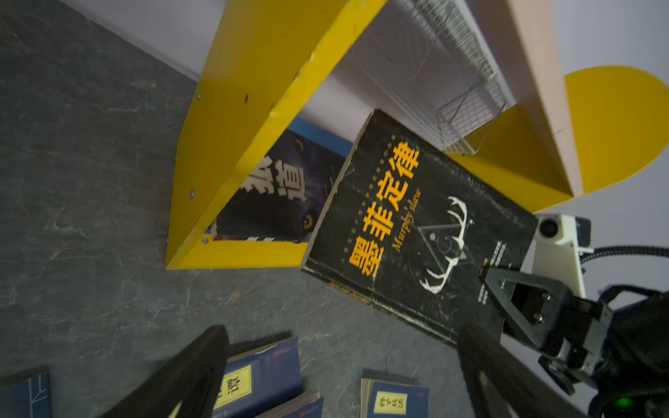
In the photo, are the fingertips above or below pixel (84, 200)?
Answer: In the photo, the fingertips are below pixel (84, 200).
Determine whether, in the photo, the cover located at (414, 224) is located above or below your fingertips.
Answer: The cover located at (414, 224) appears above the fingertips in the photo.
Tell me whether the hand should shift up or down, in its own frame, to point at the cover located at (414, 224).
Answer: Move down.
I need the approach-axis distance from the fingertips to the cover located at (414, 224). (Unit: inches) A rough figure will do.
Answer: 5 inches from the fingertips.
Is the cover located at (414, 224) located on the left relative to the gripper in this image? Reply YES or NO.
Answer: NO.
